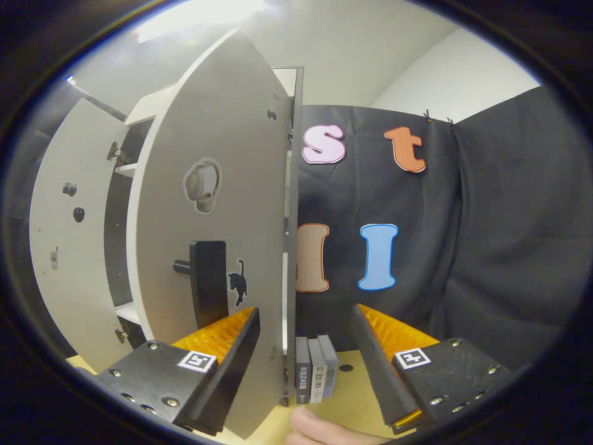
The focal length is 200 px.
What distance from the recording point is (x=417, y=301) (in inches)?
29.21

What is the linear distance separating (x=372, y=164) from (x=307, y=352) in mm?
844

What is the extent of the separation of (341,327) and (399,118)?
1205 millimetres

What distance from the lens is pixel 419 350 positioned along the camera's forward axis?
0.061 metres

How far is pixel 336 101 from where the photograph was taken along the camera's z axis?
1768 millimetres

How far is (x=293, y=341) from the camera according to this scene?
1.098 feet

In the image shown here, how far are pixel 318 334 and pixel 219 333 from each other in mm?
841

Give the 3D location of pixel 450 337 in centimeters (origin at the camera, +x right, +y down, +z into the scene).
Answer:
(75.2, 63.8, 58.1)

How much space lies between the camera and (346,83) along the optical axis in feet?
4.780

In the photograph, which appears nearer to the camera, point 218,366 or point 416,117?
point 218,366

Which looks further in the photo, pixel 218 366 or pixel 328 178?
pixel 328 178

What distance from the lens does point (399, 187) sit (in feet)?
2.532

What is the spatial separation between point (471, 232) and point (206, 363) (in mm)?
1029

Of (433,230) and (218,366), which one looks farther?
(433,230)

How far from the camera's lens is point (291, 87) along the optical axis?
0.382 metres

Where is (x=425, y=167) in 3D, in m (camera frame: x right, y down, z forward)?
(0.609, -0.303, 0.761)

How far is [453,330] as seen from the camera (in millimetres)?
583

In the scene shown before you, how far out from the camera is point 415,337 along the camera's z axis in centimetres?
8.1

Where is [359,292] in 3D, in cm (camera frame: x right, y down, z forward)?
(26.7, 33.7, 76.1)

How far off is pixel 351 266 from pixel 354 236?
139 millimetres

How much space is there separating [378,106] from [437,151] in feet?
4.168
